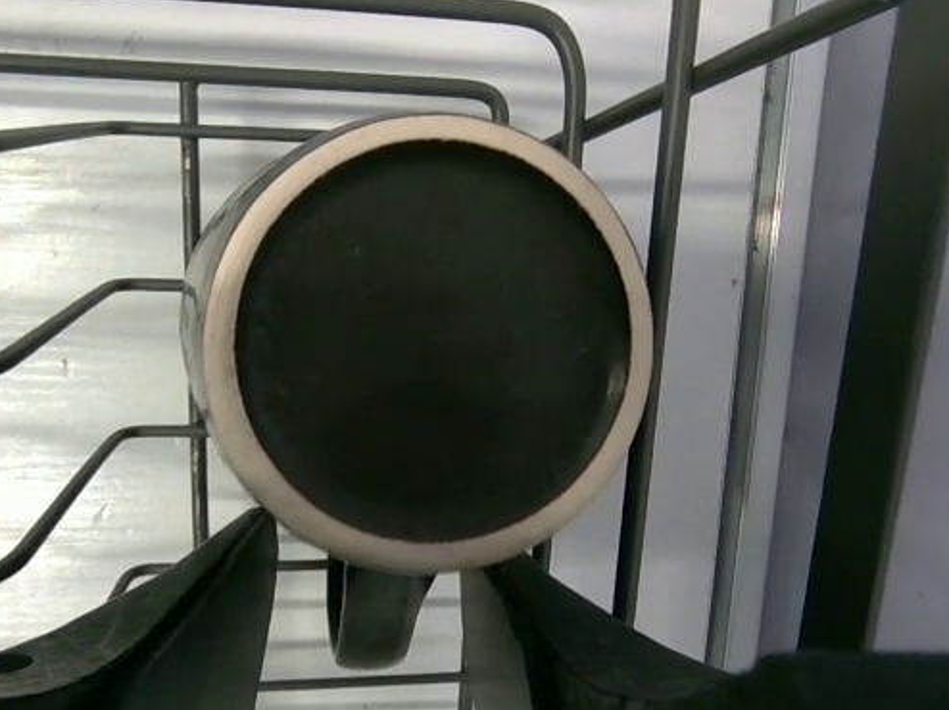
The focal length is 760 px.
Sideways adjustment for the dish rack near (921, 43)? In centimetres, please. Right 5.7 cm
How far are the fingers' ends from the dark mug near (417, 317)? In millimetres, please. 76 mm
